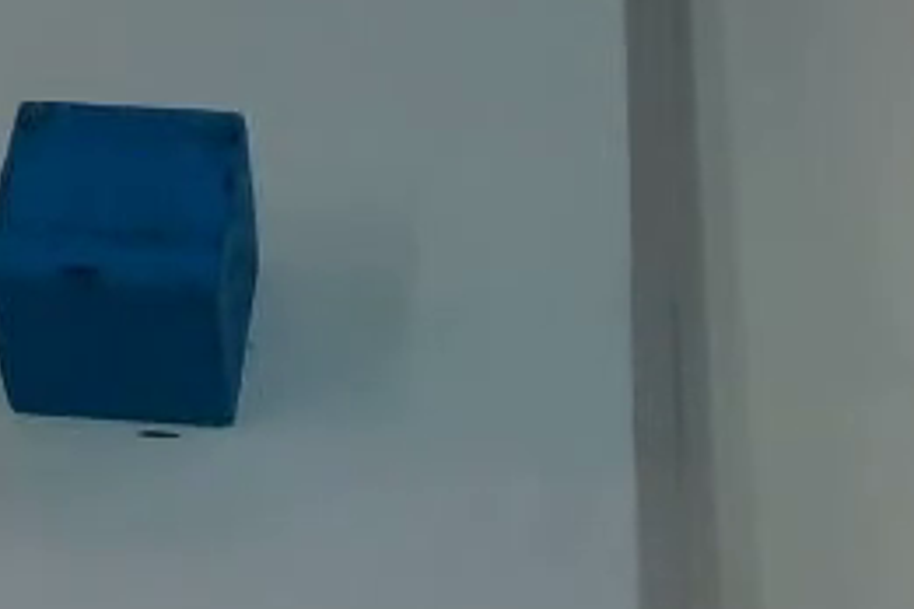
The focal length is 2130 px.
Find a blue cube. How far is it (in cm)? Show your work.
Location: (120, 236)
Opposite edges: (108, 419), (129, 105)
Span in pixels = sqrt((129 - 108)^2 + (419 - 105)^2) = 315 px
Real span: about 6.8 cm
Depth = focal length * real span / span in pixels = 2130 * 6.8 / 315 = 46.0 cm
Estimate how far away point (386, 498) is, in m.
0.449
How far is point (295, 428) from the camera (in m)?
0.462
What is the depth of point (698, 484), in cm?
45.0
